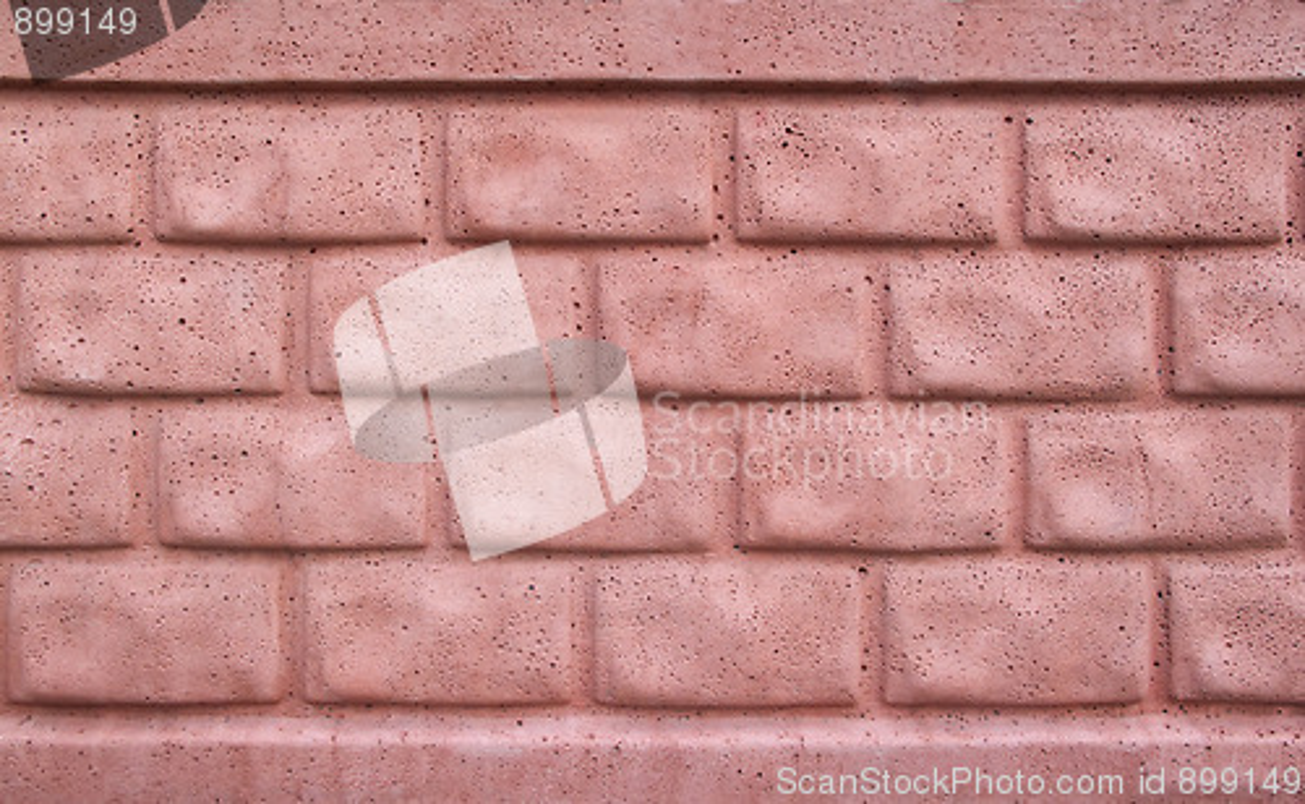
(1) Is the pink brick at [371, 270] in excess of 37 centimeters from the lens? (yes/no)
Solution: yes
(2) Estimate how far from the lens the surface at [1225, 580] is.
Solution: The depth is 80.1 centimeters.
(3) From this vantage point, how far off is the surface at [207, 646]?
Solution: Estimated at 80.3 centimeters.
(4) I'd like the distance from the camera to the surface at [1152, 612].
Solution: 80.6 centimeters.
